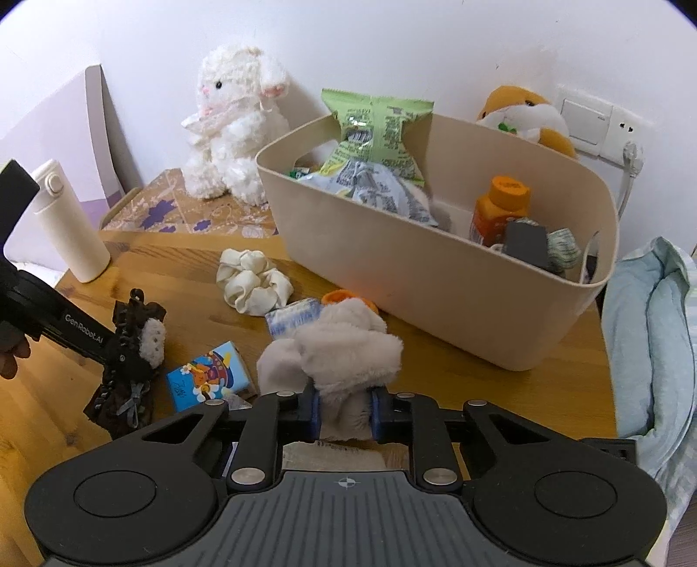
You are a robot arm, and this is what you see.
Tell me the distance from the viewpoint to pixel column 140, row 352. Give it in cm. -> 23.0 centimeters
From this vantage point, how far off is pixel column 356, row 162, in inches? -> 10.4 inches
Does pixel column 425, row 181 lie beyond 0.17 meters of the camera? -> Yes
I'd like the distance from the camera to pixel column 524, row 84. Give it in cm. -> 30.0 centimeters
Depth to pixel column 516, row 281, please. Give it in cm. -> 16.2 centimeters
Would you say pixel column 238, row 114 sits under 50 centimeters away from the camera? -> Yes
